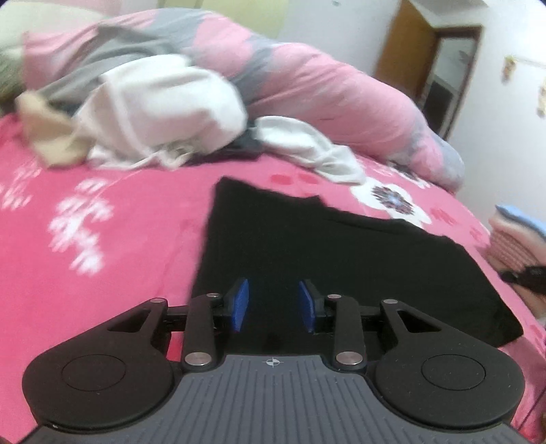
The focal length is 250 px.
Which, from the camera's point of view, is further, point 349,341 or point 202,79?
point 202,79

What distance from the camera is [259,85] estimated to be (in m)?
0.595

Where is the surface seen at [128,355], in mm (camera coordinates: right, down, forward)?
(-42, 38, 58)

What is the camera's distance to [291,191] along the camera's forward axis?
0.447 metres

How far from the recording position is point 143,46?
0.335m

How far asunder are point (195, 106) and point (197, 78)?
0.062 metres

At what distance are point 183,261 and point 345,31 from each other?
2.732 metres

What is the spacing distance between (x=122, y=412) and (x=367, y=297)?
24.5cm

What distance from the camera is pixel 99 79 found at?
0.284 metres

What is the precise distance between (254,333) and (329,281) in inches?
4.25

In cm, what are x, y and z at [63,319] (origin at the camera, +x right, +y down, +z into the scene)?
(-14.5, 6.5, 12.2)

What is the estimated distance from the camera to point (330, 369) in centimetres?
6.1

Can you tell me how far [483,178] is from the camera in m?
1.387

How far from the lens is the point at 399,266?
0.315m

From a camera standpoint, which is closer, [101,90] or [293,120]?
[101,90]

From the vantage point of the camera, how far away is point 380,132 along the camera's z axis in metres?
0.748

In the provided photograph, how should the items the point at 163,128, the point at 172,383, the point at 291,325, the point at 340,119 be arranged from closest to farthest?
the point at 172,383 < the point at 291,325 < the point at 163,128 < the point at 340,119

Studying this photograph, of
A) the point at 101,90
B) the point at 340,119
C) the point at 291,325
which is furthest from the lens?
the point at 340,119

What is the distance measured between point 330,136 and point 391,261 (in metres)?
0.543

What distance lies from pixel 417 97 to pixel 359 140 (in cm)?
239.5

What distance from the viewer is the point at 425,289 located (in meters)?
0.279

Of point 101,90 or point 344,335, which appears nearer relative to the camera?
point 344,335

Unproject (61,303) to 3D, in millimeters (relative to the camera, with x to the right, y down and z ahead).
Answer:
(-154, 56, 132)
